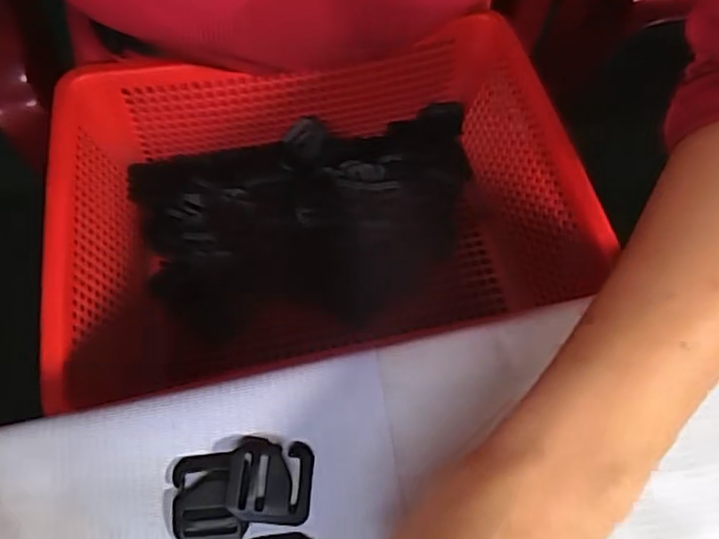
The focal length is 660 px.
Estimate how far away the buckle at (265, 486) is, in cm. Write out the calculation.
Opposite edges: (265, 437), (265, 523)
Real size ≈ 3.6 cm
Apparent size = 523 − 437 = 86 px
Depth = focal length × real size ÷ apparent size = 660 × 3.6 ÷ 86 = 27.6 cm
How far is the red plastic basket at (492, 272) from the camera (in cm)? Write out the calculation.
Opposite edges: (39, 330), (606, 214)
Real size ≈ 37.3 cm
Apparent size = √((606 − 39)² + (330 − 214)²) = 579 px
Depth = focal length × real size ÷ apparent size = 660 × 37.3 ÷ 579 = 42.5 cm
